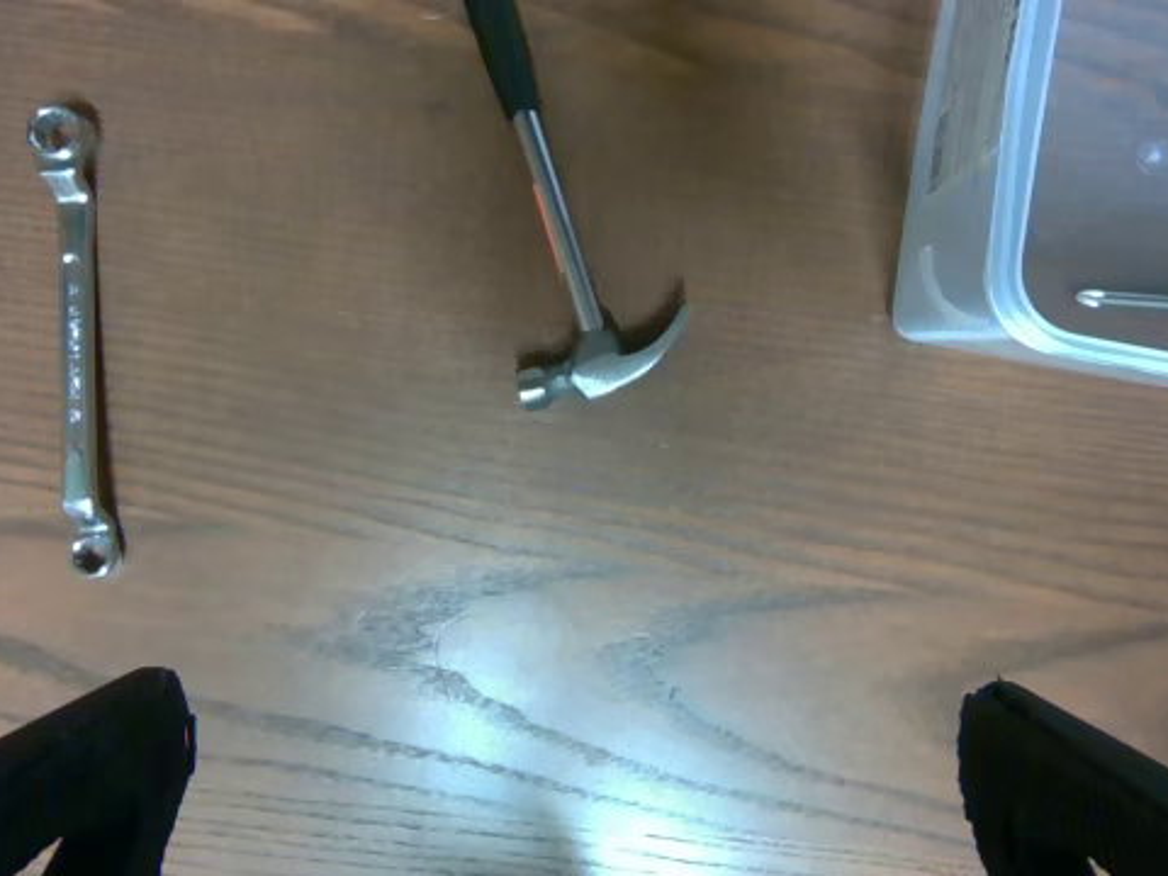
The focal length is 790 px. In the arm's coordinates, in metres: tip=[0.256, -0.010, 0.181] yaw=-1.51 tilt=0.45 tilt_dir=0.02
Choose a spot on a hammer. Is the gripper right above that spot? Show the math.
Hammer: at (602, 368)
Where the gripper would land: (563, 527)
Gap right in the picture ≈ 0.012 m
Gap up in the picture ≈ 0.056 m
Picture right, in the arm's axes = (cos(yaw), sin(yaw)) = (cos(-1.51), sin(-1.51)) = (0.061, -0.998)
Picture up, in the arm's axes = (-sin(yaw), cos(yaw)) = (0.998, 0.061)
Move = gap right × picture right + gap up × picture up = 0.012 × (0.061, -0.998) + 0.056 × (0.998, 0.061) = (0.057, -0.009) m
New position = tip + move = (0.256, -0.010) + (0.057, -0.009) = (0.313, -0.019) m
Distance to move = √(0.057² + (-0.009)²) = 0.058 m
Lined up (within 0.02 m)? 0.058 ≥ 0.02, so no
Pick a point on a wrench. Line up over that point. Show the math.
Wrench: at (62, 132)
Where the gripper would land: (563, 527)
Gap right in the picture ≈ -0.181 m
Gap up in the picture ≈ 0.140 m
Picture right, in the arm's axes = (cos(yaw), sin(yaw)) = (cos(-1.51), sin(-1.51)) = (0.061, -0.998)
Picture up, in the arm's axes = (-sin(yaw), cos(yaw)) = (0.998, 0.061)
Move = gap right × picture right + gap up × picture up = -0.181 × (0.061, -0.998) + 0.140 × (0.998, 0.061) = (0.129, 0.189) m
New position = tip + move = (0.256, -0.010) + (0.129, 0.189) = (0.385, 0.179) m
Distance to move = √(0.129² + 0.189²) = 0.229 m
Lined up to begin with (within 0.02 m)? 0.229 ≥ 0.02, so no
